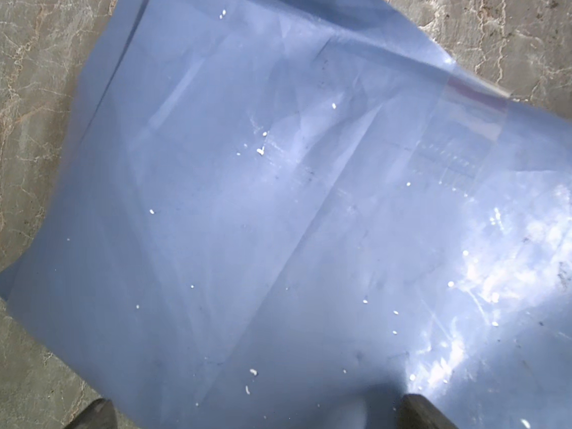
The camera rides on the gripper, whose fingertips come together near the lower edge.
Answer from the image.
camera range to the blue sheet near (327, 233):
10.5 cm
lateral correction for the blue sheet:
Right 2.1 cm
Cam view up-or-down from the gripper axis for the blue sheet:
Up
